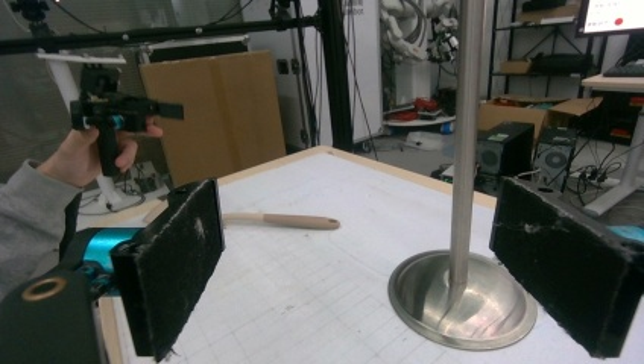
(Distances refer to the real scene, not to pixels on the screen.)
Operator: Give an estimate of the distance between pixel (439, 343) and pixel (432, 197).
Robot: Approx. 0.3 m.
Operator: how far away is pixel (254, 58) from the camera in this shot
Robot: Approx. 2.1 m.
Operator: If I'm looking through this camera, how far away is pixel (404, 91)?
Robot: Approx. 3.7 m.
Operator: From where this photo was taken, how far away is pixel (366, 199)?
Robot: Approx. 0.6 m.
